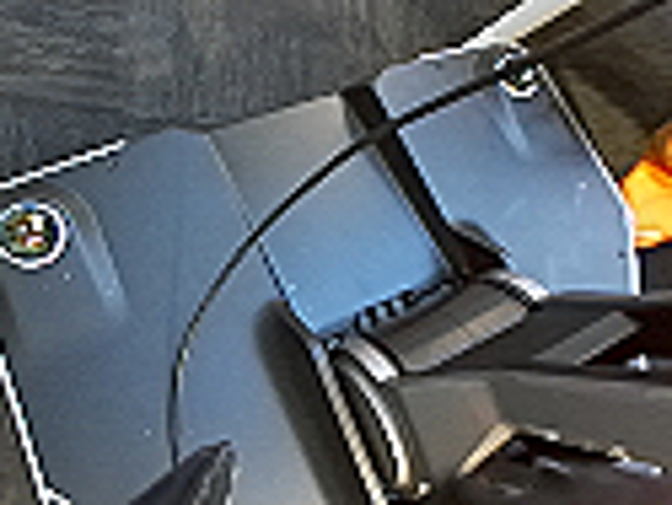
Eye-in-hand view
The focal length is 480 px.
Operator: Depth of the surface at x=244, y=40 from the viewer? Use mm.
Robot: 793 mm
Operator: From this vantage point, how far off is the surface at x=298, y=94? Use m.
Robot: 0.801 m
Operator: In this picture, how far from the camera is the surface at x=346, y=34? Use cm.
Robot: 86.3 cm
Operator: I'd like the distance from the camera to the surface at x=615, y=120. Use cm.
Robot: 95.8 cm
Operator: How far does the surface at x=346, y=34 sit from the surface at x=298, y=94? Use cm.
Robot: 15.8 cm
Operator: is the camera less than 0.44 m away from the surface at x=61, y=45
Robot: Nope
